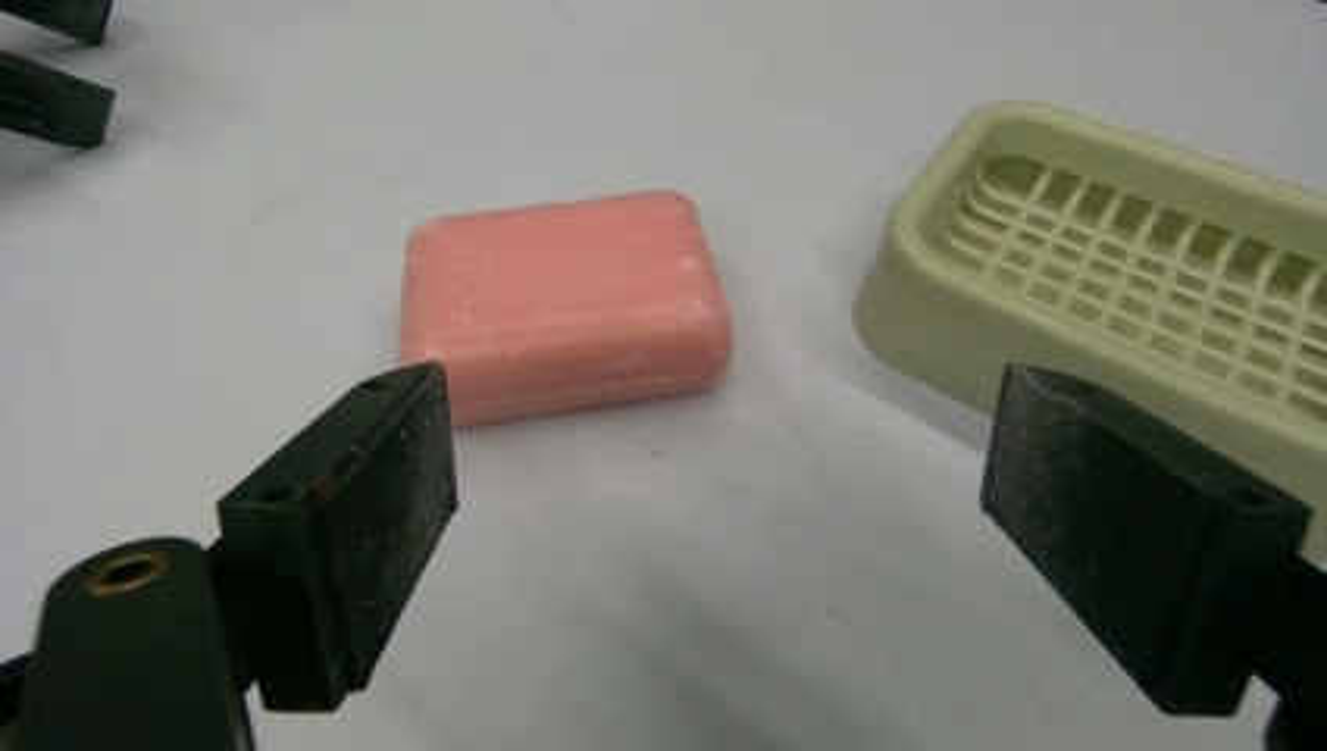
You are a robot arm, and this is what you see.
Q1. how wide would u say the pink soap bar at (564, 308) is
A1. approximately 53 mm

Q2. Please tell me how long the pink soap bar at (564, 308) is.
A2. approximately 74 mm

